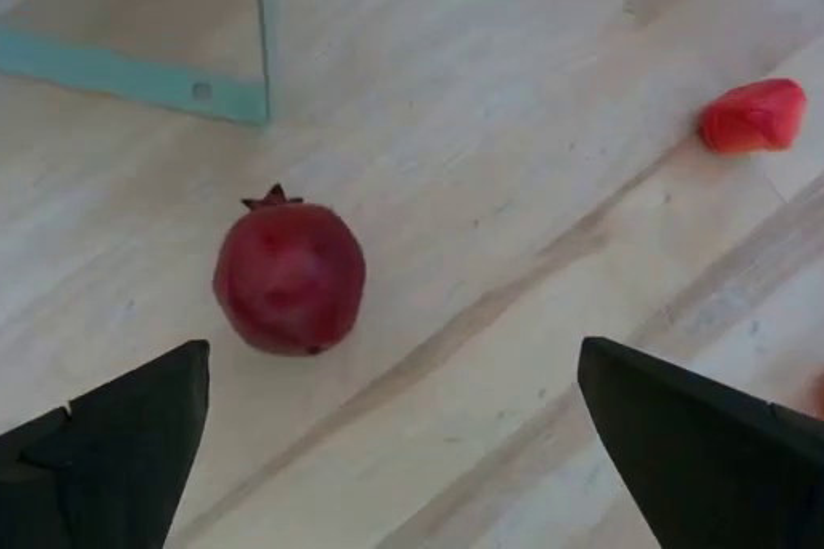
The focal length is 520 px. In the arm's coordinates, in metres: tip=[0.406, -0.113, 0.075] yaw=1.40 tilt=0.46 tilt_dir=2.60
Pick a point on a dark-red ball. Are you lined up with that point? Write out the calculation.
Dark-red ball: at (290, 277)
Spot straight below the gripper: (348, 341)
Offset right in the picture ≈ -0.019 m
Offset up in the picture ≈ 0.019 m
Picture right, in the arm's axes = (cos(yaw), sin(yaw)) = (cos(1.40), sin(1.40)) = (0.170, 0.985)
Picture up, in the arm's axes = (-sin(yaw), cos(yaw)) = (-0.985, 0.170)
Move = offset right * picture right + offset up * picture up = -0.019 * (0.170, 0.985) + 0.019 * (-0.985, 0.170) = (-0.022, -0.015) m
Goal = tip + move = (0.406, -0.113) + (-0.022, -0.015) = (0.384, -0.128) m
Distance to move = sqrt((-0.022)^2 + (-0.015)^2) = 0.027 m
Lined up (within 0.02 m)? 0.027 >= 0.02, so no
